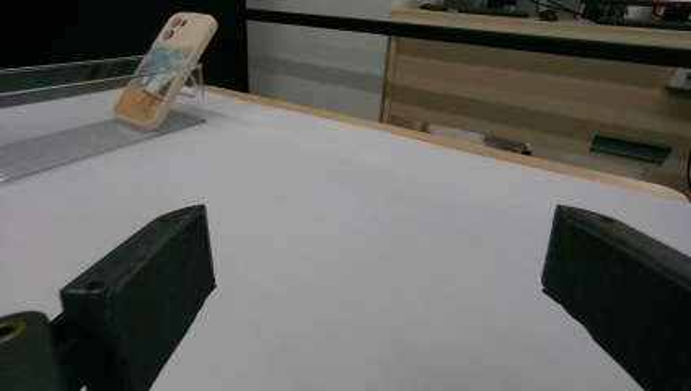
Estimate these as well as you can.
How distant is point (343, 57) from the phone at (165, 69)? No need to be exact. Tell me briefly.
Straight-line distance, the phone at (165, 69) to point (343, 57): 1223mm.
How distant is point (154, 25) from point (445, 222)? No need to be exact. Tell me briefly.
Straight-line distance, point (445, 222) to point (154, 25): 1275mm.
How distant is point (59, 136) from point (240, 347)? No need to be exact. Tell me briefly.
Straight-line distance, point (240, 347) to point (59, 136): 312mm.
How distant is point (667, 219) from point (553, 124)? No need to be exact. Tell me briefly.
Straight-line distance, point (553, 124) to point (667, 219): 1137mm.
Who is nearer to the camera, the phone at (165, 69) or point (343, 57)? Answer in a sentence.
Checking the phone at (165, 69) against point (343, 57), the one with less depth is the phone at (165, 69).
